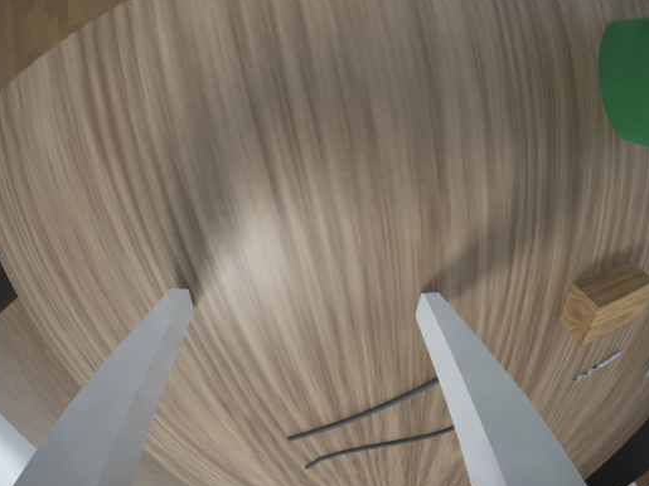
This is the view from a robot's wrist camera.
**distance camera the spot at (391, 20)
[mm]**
86 mm.

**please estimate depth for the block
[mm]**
102 mm.

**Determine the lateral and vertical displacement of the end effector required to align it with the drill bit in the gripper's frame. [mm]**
Right 252 mm, down 97 mm.

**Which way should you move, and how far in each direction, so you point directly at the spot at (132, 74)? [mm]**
Left 64 mm, up 96 mm.

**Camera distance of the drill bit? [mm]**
159 mm.

